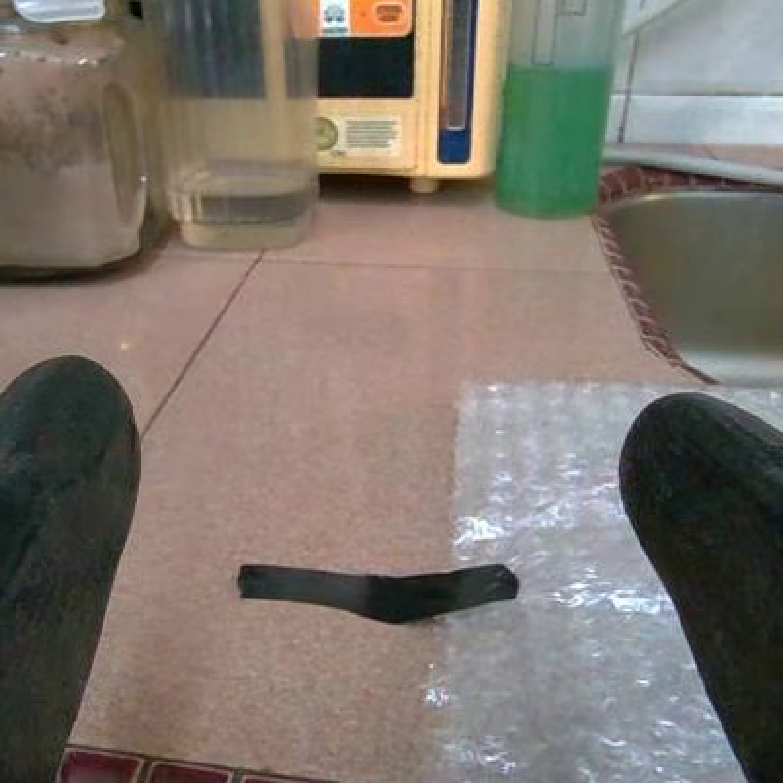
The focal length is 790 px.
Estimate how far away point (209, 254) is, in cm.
44.5
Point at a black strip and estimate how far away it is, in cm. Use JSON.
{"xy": [375, 592], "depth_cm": 21.5}
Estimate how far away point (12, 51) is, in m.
0.351
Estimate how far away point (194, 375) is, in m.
0.326
